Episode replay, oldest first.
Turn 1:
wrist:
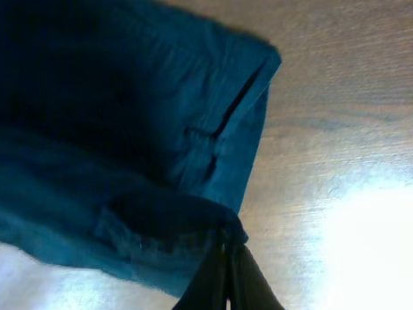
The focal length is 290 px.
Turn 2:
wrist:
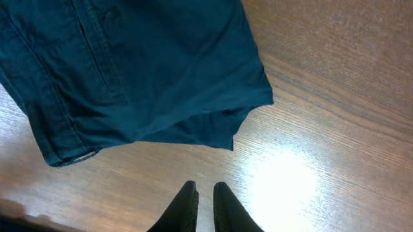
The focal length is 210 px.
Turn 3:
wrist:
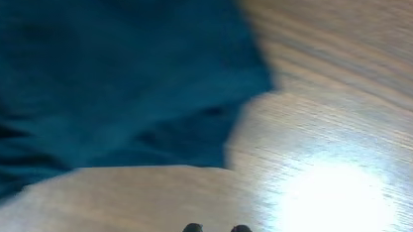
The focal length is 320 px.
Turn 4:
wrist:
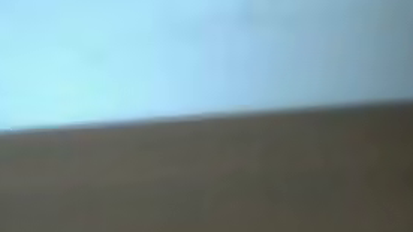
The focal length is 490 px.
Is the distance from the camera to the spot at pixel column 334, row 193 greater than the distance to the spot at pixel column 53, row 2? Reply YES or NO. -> NO
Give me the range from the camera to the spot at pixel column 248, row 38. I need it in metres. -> Around 0.638 m
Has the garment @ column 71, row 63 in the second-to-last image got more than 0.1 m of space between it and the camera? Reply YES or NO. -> YES
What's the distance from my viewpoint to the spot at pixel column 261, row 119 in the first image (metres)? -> Around 0.255 m
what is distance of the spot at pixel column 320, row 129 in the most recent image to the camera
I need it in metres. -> Around 0.620 m
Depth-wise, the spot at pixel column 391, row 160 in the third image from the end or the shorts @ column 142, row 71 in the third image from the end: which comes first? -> The shorts @ column 142, row 71 in the third image from the end
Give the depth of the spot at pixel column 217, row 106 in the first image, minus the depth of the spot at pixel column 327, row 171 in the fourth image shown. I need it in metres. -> -0.287 m
